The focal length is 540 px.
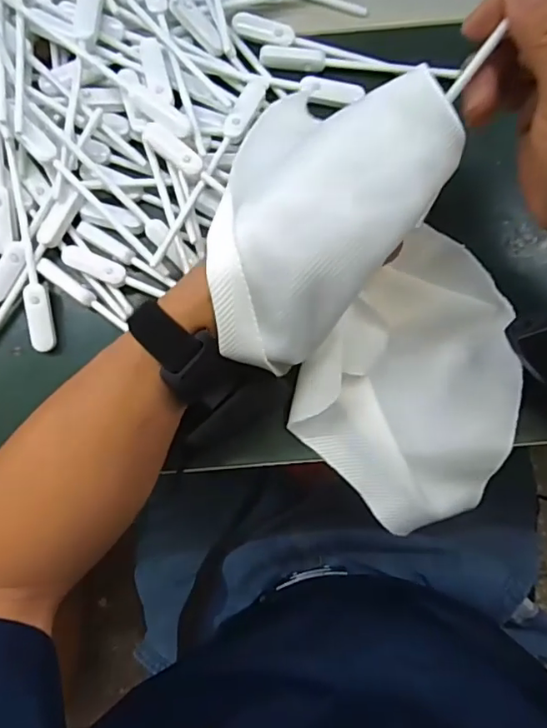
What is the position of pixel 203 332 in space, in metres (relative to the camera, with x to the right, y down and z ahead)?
(-0.037, -0.017, 0.284)

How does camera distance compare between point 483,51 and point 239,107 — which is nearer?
point 483,51

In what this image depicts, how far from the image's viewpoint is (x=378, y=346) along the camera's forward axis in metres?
0.34

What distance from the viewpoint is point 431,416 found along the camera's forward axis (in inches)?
13.81

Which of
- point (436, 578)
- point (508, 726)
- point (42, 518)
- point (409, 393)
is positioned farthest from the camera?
point (436, 578)

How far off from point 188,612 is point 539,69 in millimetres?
501

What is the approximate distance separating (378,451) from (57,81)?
319 mm

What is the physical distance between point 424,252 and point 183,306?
17.6cm

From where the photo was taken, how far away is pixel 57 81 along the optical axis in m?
0.35

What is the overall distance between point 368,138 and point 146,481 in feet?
0.75

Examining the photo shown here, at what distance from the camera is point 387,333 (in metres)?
0.34

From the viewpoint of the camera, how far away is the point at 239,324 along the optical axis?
0.27 meters

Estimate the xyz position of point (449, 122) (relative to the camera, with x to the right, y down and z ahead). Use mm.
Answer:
(82, -112, 248)

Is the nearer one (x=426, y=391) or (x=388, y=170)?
(x=388, y=170)

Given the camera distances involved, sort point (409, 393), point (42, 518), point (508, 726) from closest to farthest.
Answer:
1. point (508, 726)
2. point (42, 518)
3. point (409, 393)

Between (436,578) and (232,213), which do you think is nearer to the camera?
(232,213)

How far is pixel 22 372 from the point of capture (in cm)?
36.6

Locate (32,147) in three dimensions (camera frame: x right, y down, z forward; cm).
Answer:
(-14.9, -13.4, 33.3)

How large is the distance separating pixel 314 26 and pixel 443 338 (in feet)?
0.81

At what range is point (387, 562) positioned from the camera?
51.8 cm

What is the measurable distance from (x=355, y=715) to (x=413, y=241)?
28.0cm

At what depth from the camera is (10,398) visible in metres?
0.37

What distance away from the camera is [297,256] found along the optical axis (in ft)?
0.86
